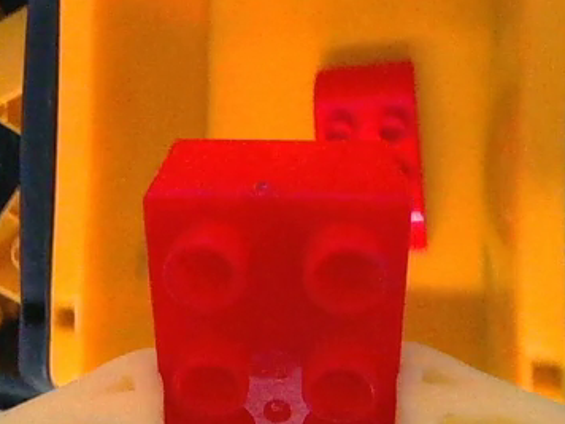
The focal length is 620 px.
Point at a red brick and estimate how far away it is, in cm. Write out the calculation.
Pixel: (278, 281)
Edges: (154, 329), (402, 329)
Span in the image = 402 - 154 = 248 px
Real span ~ 3.0 cm
Distance = focal length * real span / span in the image = 620 * 3.0 / 248 = 7.5 cm
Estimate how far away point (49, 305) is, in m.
0.158
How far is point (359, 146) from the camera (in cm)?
8.3
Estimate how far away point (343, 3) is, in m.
0.211
